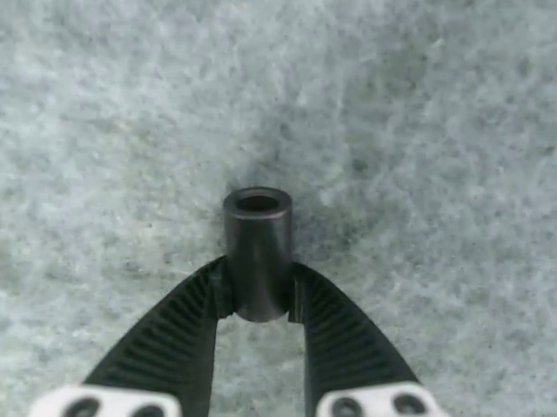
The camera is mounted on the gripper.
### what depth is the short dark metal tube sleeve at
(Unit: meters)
0.10 m

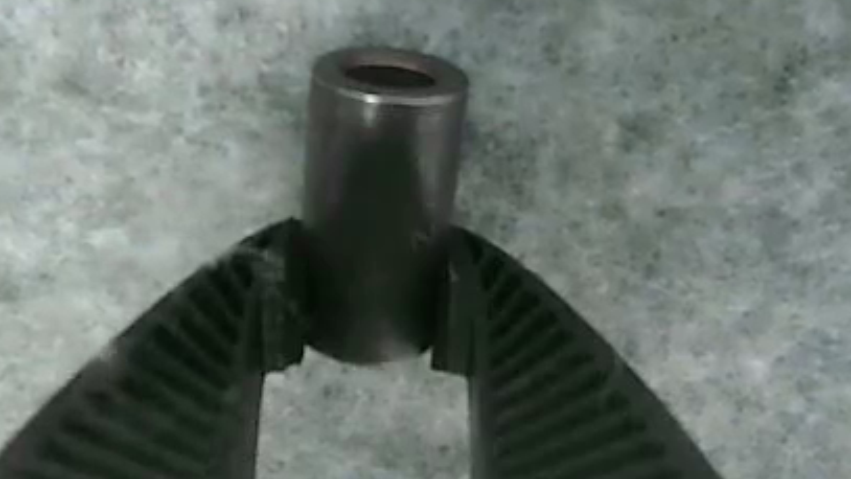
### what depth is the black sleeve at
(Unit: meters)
0.11 m

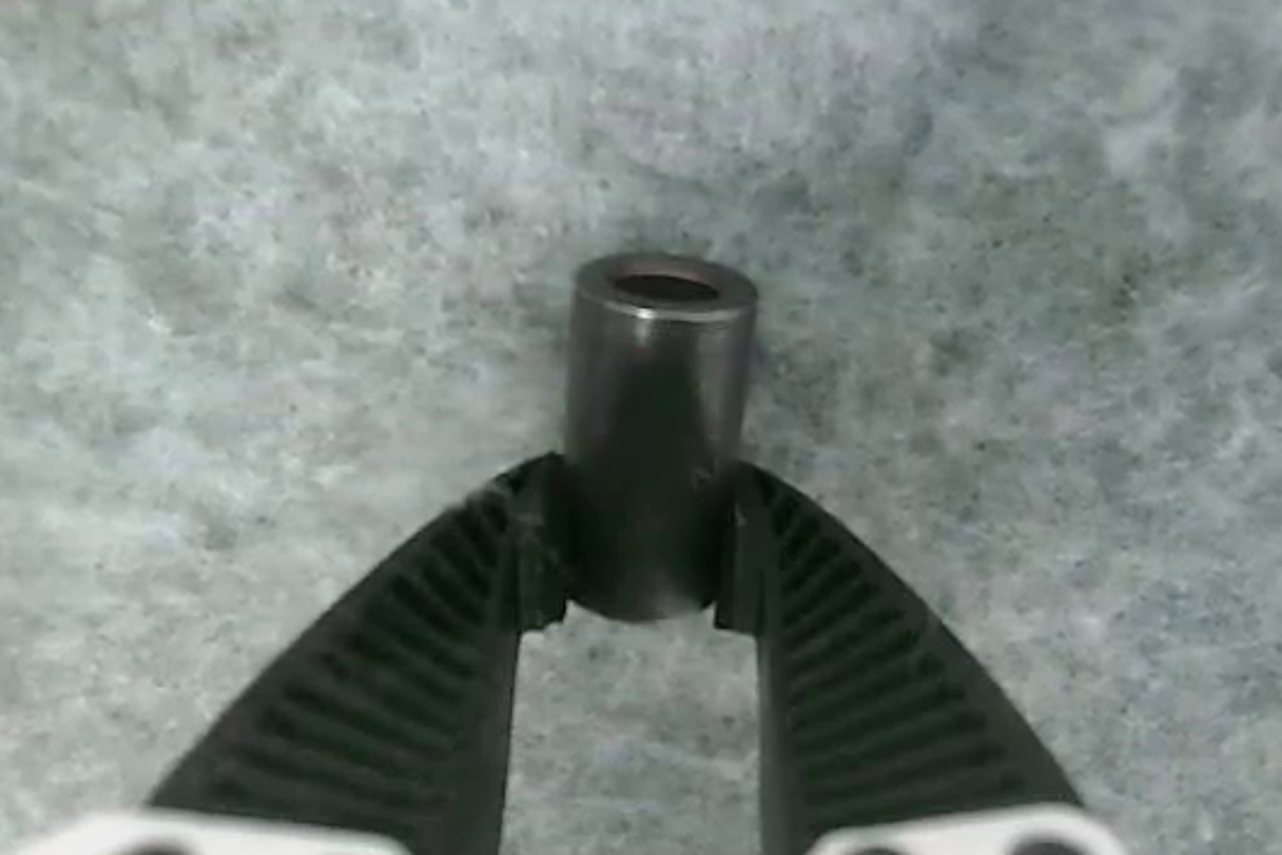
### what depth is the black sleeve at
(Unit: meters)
0.11 m

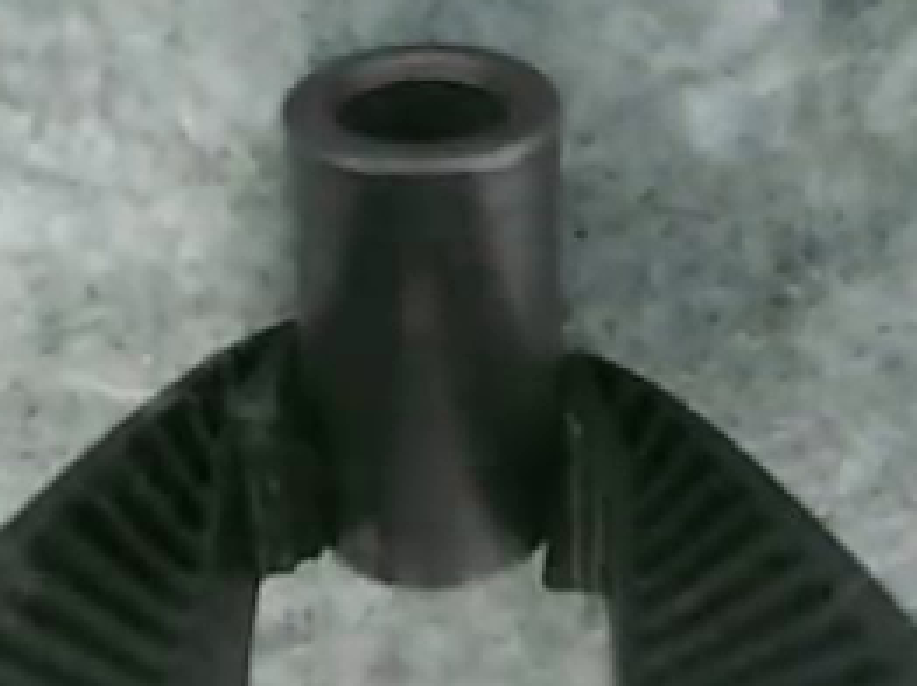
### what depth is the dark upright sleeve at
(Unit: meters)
0.10 m

